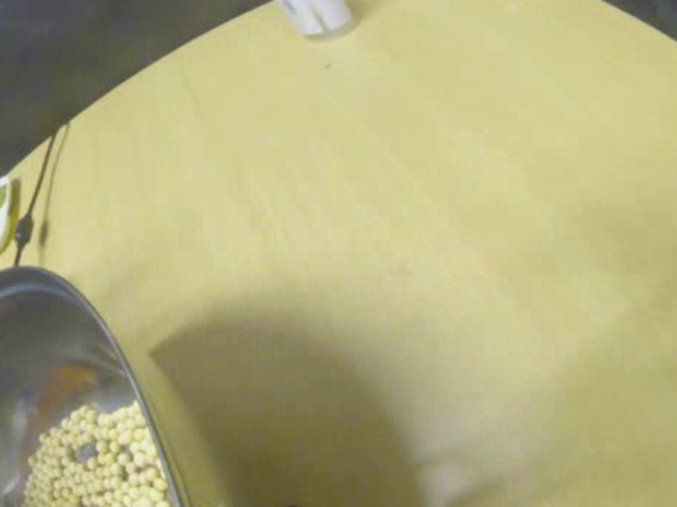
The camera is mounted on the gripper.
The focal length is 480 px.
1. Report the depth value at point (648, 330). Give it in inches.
Its depth is about 8.6 inches.
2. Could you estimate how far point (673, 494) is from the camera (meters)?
0.168 meters.
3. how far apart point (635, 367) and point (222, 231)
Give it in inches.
Around 11.7 inches.
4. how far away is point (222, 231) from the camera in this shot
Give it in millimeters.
It's about 350 millimeters away.
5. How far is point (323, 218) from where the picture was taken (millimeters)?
Close to 324 millimeters.
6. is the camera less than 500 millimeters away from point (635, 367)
yes
